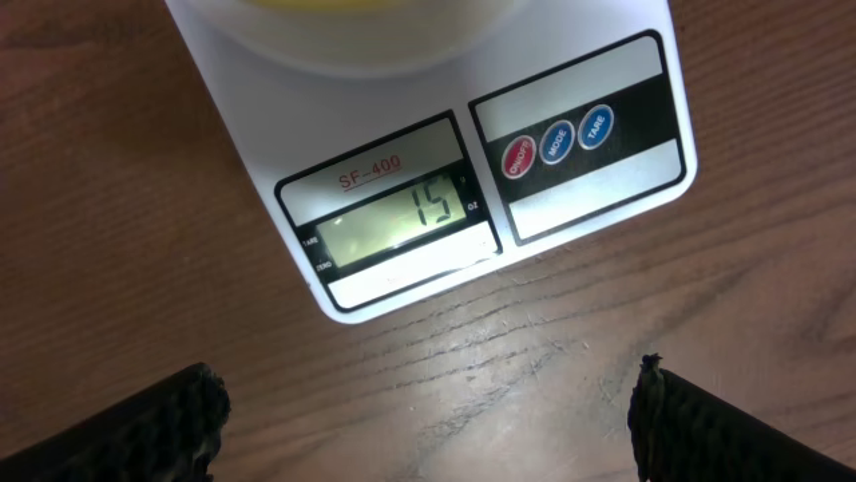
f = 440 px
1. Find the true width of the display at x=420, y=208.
18 millimetres
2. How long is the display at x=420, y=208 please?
50 millimetres
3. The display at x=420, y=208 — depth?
157 millimetres
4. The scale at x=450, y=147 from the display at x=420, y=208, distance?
24 millimetres
